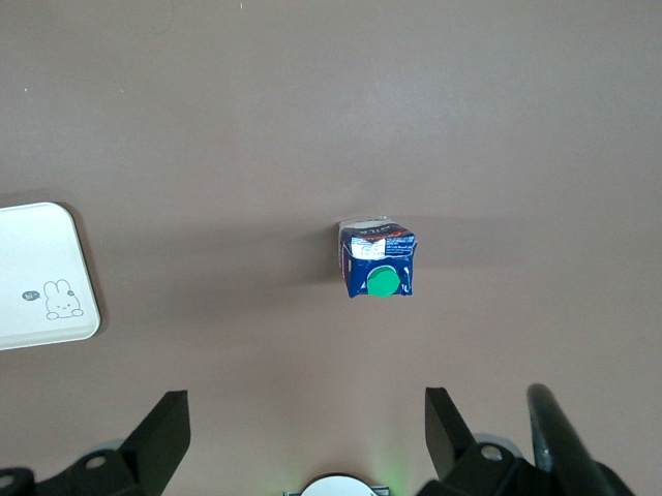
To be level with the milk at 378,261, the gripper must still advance 0.23 meters.
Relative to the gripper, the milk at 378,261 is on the right.
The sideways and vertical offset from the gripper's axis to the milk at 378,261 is 0.06 meters right and 0.02 meters up.
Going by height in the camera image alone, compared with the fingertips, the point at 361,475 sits lower.
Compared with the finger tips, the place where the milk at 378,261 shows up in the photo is higher.
